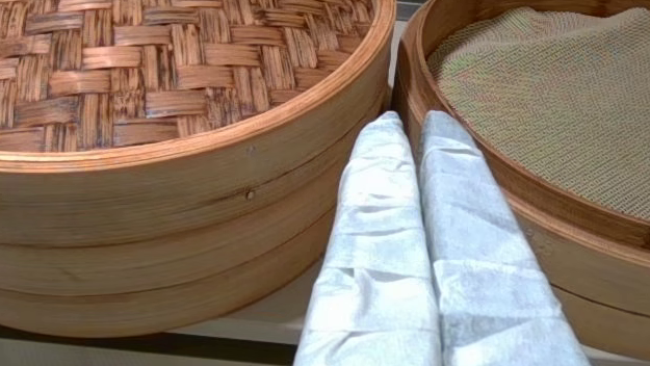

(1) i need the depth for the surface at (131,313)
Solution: Approx. 11.8 inches
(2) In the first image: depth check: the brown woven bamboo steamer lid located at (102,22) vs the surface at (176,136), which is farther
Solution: The brown woven bamboo steamer lid located at (102,22)
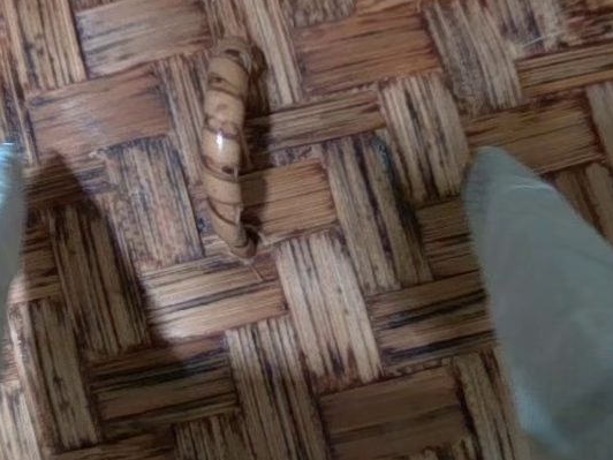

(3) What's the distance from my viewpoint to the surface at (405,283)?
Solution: Approx. 5.6 inches
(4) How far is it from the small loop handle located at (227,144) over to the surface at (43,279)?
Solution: Approx. 1.7 inches
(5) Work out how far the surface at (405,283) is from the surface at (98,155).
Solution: Approx. 2.4 inches
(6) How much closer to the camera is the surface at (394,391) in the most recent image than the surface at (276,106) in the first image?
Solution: 5.5 inches
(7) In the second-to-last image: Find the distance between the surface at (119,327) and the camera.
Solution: Approx. 12.1 inches
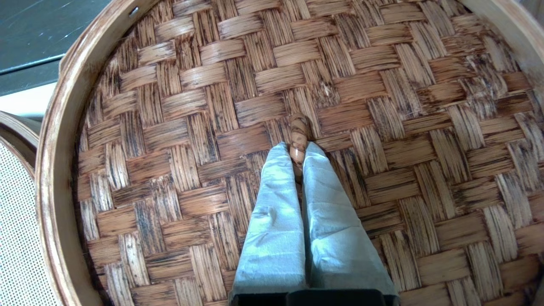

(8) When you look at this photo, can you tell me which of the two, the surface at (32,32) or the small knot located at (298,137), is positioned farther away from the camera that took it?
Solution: The surface at (32,32)
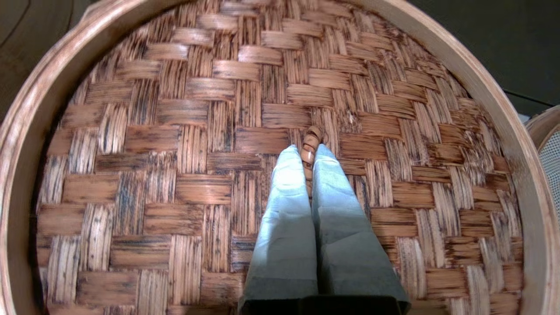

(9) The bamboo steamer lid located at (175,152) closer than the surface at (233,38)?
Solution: Yes
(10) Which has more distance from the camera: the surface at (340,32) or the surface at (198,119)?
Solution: The surface at (340,32)
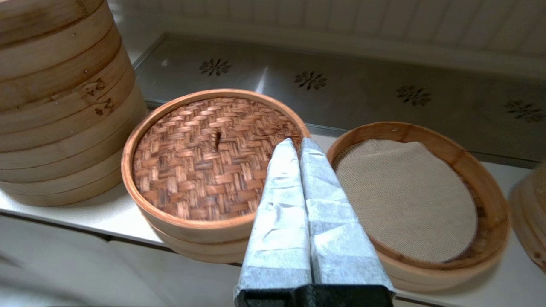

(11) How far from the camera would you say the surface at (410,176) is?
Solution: Approx. 18.2 inches
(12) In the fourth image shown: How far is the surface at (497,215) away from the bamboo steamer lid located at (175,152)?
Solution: Approx. 6.6 inches
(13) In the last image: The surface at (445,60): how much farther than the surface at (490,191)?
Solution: Approx. 14.2 inches
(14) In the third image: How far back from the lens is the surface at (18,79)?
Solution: Approx. 10.8 inches
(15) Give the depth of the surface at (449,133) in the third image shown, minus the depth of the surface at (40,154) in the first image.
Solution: -4.2 inches
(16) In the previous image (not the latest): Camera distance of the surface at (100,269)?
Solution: Approx. 4.7 inches
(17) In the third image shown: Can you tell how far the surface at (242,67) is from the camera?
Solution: Approx. 5.8 inches
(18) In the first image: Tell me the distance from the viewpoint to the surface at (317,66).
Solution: Approx. 11.8 inches
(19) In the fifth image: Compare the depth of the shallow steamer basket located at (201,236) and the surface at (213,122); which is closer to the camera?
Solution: The shallow steamer basket located at (201,236)
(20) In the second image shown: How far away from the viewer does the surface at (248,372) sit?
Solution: Approx. 5.4 inches
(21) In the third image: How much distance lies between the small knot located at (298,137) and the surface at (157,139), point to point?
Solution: Approx. 3.0 inches
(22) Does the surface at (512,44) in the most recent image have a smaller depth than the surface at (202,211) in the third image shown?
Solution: No
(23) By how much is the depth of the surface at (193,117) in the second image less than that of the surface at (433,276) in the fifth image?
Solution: 7.3 inches
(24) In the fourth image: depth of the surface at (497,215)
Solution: Approx. 5.8 inches
